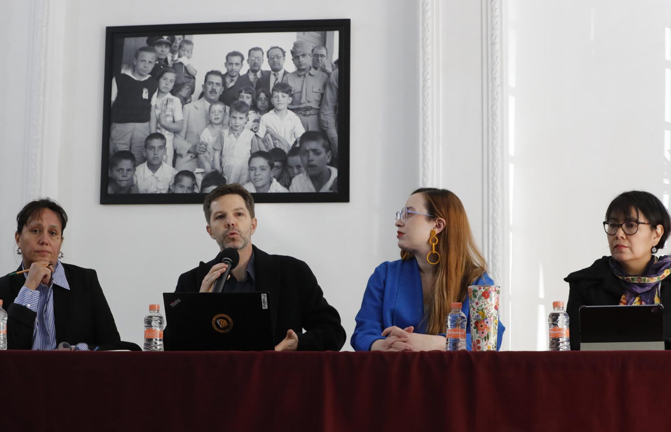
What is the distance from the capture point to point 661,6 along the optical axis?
12.7 ft

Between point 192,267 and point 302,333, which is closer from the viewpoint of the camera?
point 302,333

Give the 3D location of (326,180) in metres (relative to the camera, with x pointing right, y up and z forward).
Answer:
(-0.05, 0.20, 3.93)

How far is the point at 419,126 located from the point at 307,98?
2.09 ft

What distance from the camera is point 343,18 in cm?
404

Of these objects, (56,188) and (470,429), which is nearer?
(470,429)

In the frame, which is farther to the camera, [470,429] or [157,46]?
[157,46]

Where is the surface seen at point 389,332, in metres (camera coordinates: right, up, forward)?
(0.18, -0.40, 2.46)

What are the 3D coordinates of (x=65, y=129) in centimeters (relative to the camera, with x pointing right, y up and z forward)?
(-155, 50, 416)

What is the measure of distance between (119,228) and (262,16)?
1.45 m

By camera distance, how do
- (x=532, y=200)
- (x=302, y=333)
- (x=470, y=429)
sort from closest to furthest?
(x=470, y=429), (x=302, y=333), (x=532, y=200)

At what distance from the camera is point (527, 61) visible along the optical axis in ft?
13.0

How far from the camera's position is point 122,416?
182 cm

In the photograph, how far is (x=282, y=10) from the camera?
4.08 meters

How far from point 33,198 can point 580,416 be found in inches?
130

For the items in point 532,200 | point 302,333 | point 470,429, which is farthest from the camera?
point 532,200

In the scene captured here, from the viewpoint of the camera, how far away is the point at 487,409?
1752 millimetres

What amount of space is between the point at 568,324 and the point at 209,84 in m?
2.43

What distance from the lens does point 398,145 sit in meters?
3.94

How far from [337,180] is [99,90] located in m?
1.49

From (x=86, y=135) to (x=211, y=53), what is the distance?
0.86 metres

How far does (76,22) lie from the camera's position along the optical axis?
4234 millimetres

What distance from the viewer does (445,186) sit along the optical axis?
3.82m
